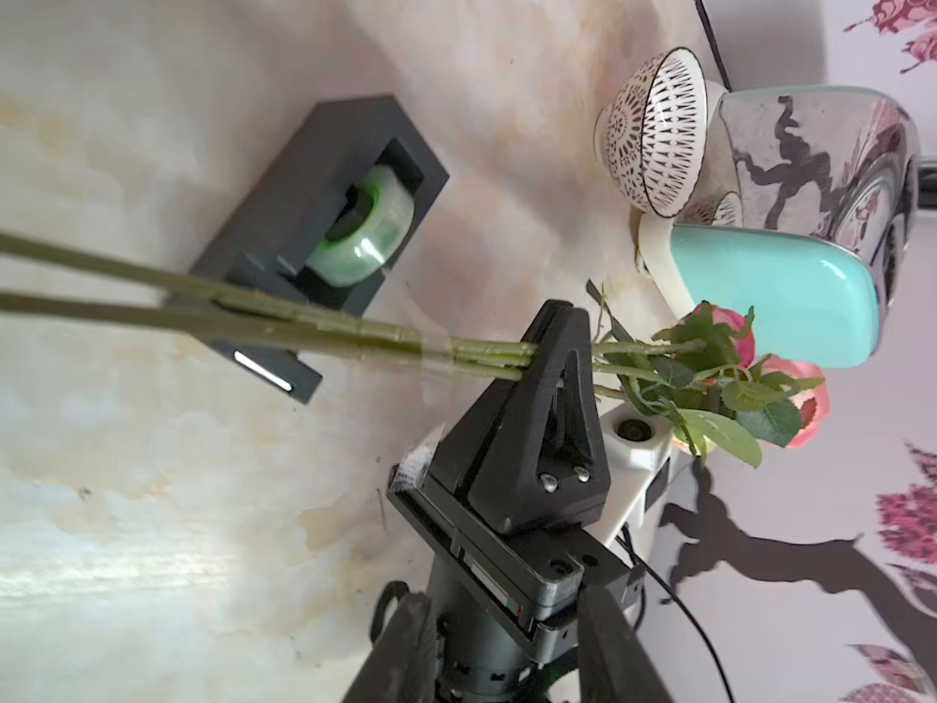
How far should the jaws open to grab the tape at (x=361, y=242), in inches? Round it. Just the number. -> 1
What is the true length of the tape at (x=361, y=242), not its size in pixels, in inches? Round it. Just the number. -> 2
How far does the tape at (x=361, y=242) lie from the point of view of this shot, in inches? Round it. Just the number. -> 8
